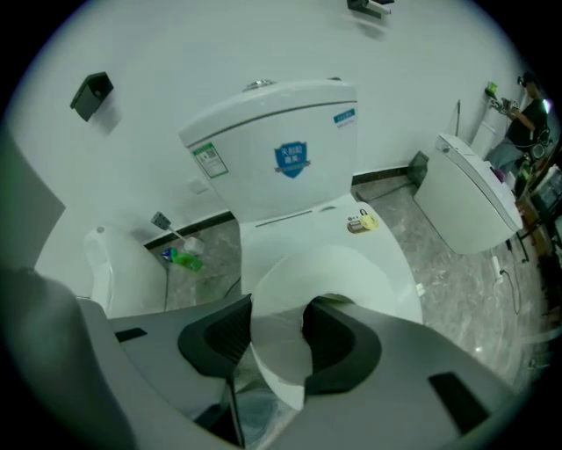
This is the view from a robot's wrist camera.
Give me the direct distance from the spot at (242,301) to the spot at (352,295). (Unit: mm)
I'd say 78 mm.
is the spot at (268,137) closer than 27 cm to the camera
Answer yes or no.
yes
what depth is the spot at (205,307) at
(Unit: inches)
Looks like 2.7 in.
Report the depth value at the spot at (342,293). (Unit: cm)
That's 8.2 cm.
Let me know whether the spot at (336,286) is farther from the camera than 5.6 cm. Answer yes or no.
yes
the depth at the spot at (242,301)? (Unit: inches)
Roughly 3.3 in from the viewpoint.
